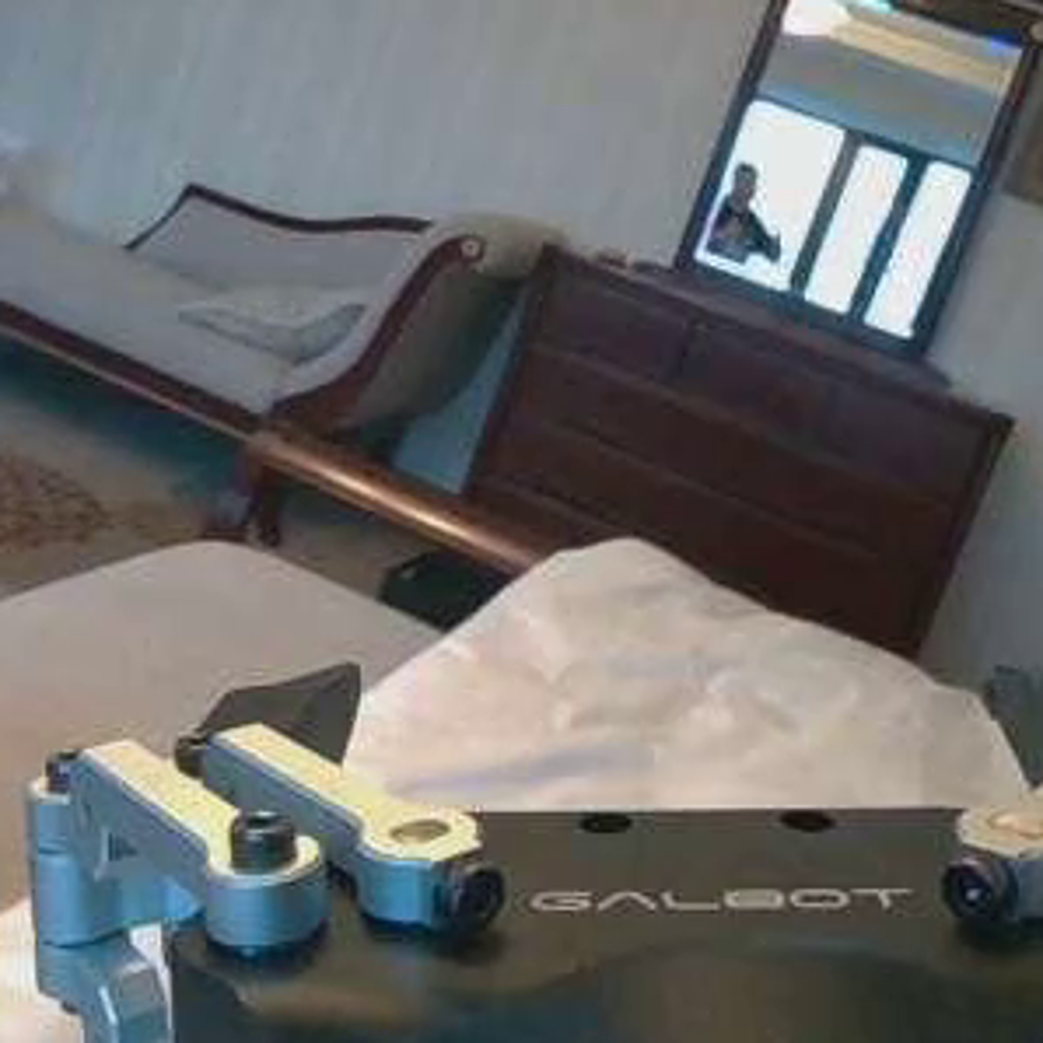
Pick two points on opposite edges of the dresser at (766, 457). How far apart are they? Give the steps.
True span ~ 148.9 cm
Endpoints: (509, 372), (968, 524)
Span in the image = sqrt((968 - 509)**2 + (524 - 372)**2) = 484 px
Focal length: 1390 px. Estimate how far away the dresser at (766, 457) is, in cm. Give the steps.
Distance from the camera = focal length * true span / span in the image = 1390 * 148.9 / 484 = 427.6 cm
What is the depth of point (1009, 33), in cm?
462.3
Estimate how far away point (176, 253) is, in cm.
508.2
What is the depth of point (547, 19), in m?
4.899
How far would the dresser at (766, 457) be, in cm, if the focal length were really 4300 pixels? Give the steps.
Distance from the camera = focal length * true span / span in the image = 4300 * 148.9 / 484 = 1322.9 cm
